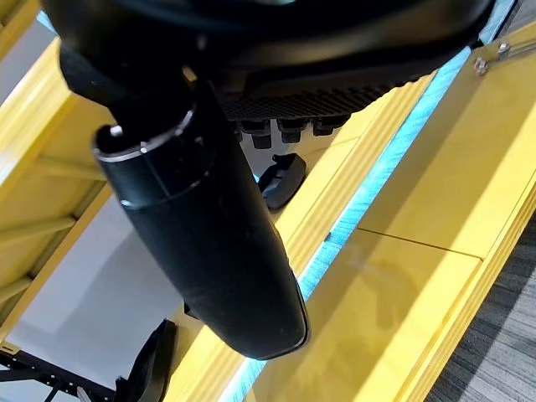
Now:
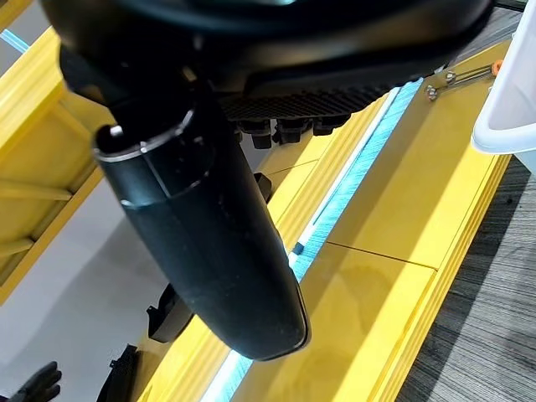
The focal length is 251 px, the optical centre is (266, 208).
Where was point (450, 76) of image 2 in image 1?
[503, 47]
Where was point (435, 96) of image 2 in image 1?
[485, 70]
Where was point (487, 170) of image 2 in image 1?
out of view
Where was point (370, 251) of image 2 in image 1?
[406, 238]
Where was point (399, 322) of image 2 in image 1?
[437, 314]
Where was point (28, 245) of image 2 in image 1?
[69, 226]
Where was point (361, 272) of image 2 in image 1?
[395, 260]
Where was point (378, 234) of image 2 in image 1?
[415, 220]
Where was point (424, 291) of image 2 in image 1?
[467, 283]
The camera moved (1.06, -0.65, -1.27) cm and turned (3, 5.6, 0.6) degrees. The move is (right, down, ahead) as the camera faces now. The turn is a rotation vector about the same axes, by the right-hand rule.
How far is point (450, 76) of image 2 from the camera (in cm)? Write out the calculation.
Match in image 1: (503, 47)
Lens distortion: small
With the camera's turn undone = (503, 47) rotated by (-3, -5.6, -0.6) degrees = (453, 75)
Parallax in x = 453 - 450 = 3 px, too small to triangulate
Depth: about 88.9 cm
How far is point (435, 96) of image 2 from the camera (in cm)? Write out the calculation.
Match in image 1: (485, 70)
Lens distortion: small
With the camera's turn undone = (485, 70) rotated by (-3, -5.6, -0.6) degrees = (439, 94)
Parallax in x = 439 - 435 = 4 px, too small to triangulate
Depth: about 88.1 cm
